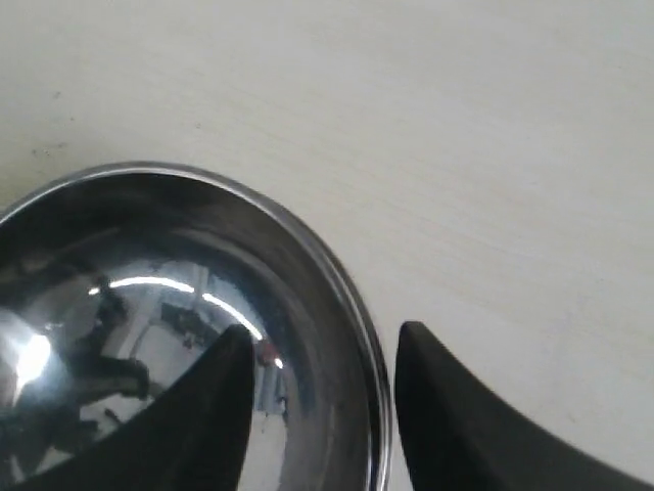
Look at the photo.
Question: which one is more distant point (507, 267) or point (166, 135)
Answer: point (166, 135)

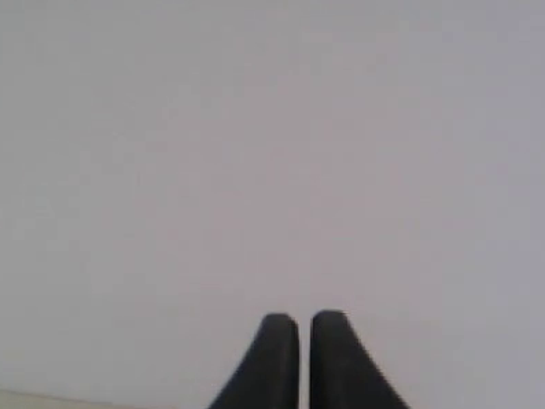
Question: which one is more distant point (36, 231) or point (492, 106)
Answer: point (36, 231)

